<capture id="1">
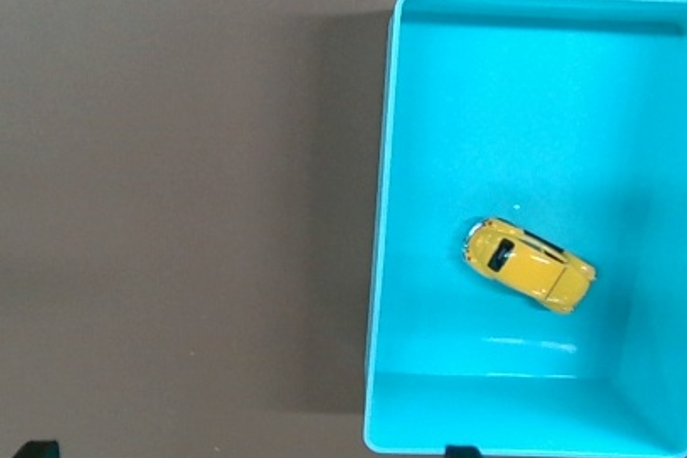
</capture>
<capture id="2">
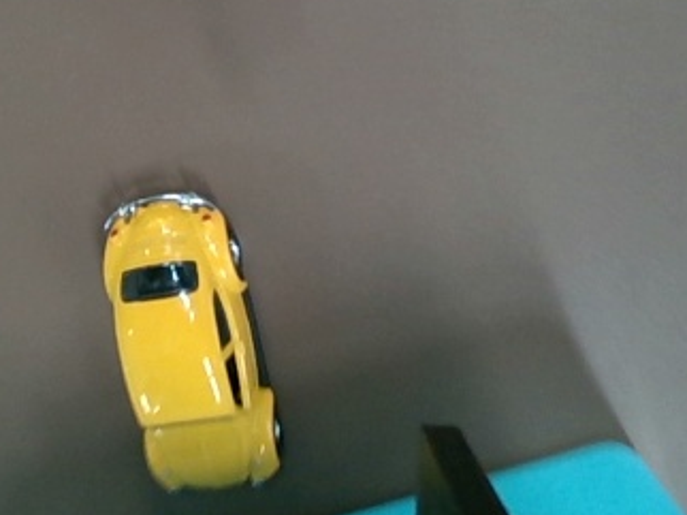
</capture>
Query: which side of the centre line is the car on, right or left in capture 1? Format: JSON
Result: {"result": "right"}
